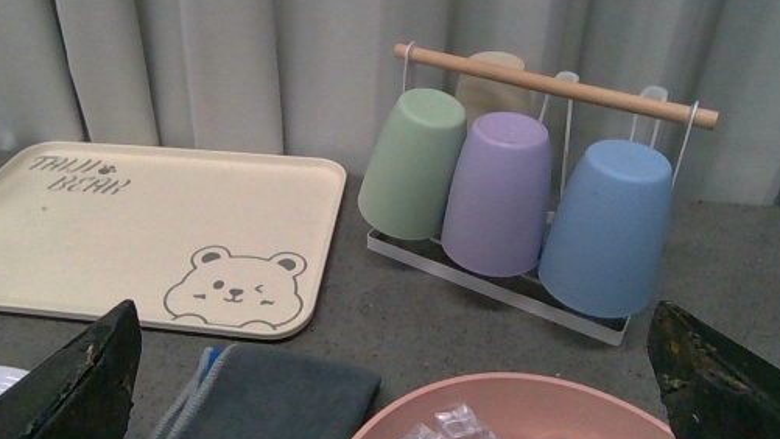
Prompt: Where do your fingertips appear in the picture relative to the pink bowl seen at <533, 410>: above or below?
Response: above

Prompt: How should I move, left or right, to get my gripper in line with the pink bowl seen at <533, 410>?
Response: right

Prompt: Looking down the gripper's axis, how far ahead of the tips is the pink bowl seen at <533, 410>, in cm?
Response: 14.5

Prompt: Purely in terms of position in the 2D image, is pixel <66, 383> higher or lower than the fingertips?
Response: lower

